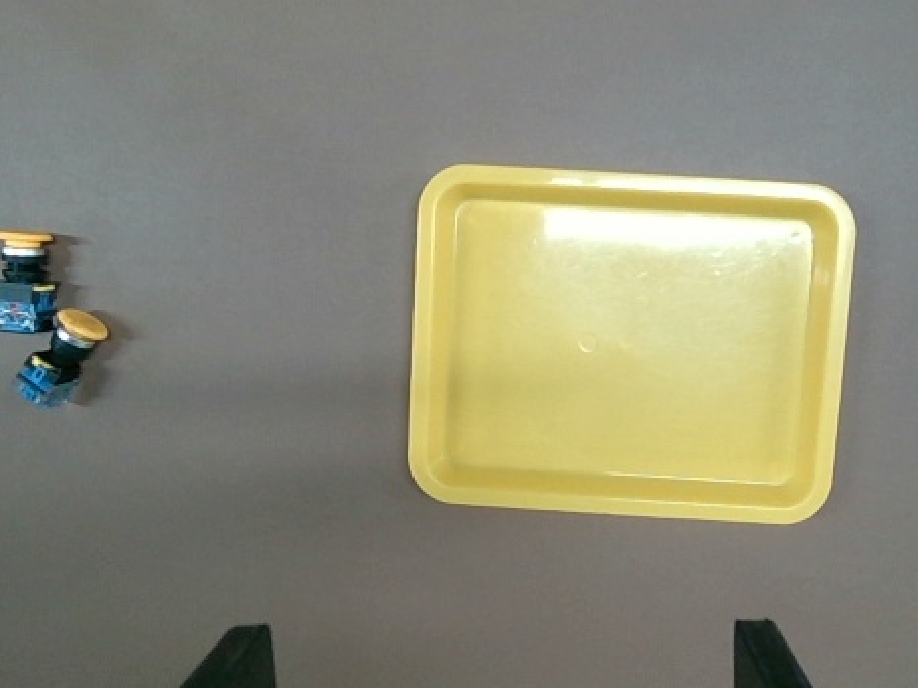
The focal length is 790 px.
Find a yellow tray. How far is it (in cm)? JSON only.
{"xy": [629, 336], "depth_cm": 63.0}
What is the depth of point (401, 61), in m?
0.612
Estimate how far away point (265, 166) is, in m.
0.624
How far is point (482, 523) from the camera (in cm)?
64.9
